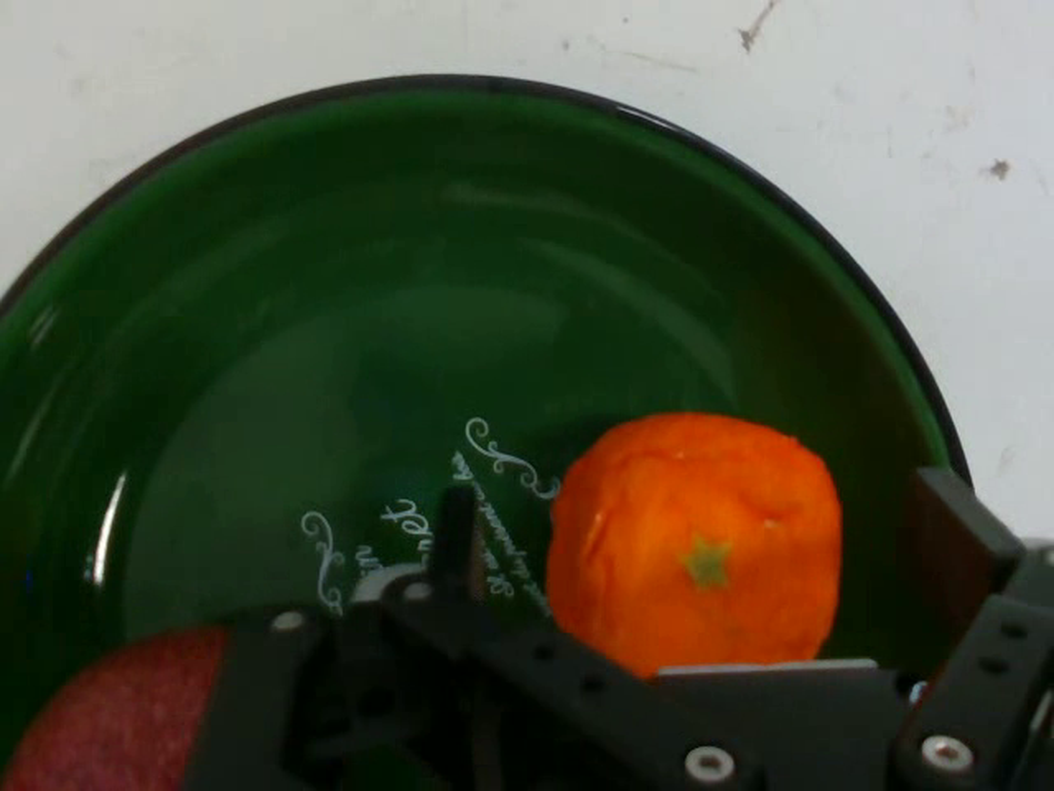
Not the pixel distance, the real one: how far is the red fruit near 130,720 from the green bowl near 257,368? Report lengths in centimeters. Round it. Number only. 9
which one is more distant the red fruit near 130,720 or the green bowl green bowl
